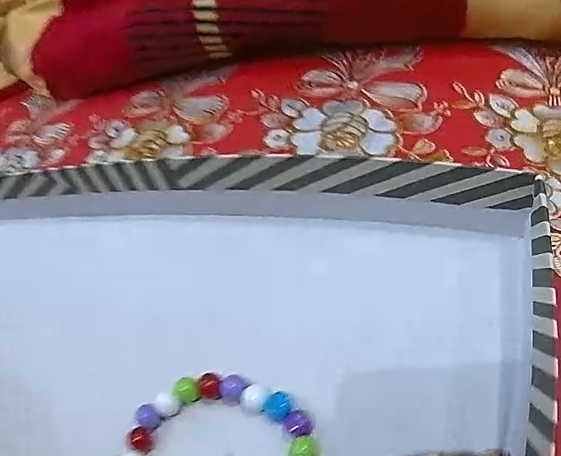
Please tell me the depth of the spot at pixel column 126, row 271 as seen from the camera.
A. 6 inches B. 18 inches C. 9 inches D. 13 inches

C

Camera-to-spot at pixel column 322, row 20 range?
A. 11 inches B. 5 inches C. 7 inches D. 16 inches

A

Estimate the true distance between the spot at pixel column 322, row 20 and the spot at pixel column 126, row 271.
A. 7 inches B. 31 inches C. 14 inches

A

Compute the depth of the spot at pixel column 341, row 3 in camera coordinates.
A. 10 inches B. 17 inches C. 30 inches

A

